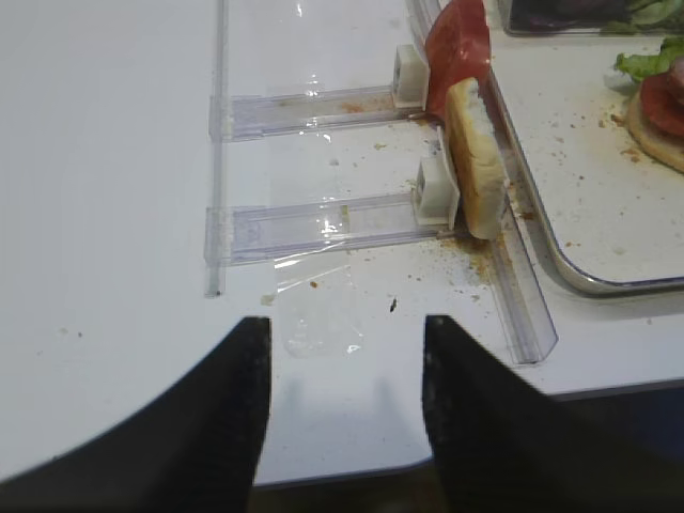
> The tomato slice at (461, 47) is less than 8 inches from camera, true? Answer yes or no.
no
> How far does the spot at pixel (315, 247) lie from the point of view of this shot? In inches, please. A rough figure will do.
about 13 inches
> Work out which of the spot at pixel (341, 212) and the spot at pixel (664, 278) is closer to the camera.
the spot at pixel (664, 278)
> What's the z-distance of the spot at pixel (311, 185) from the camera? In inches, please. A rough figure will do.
about 14 inches
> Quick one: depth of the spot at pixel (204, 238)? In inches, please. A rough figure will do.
about 13 inches
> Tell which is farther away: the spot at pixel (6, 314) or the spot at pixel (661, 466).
the spot at pixel (6, 314)
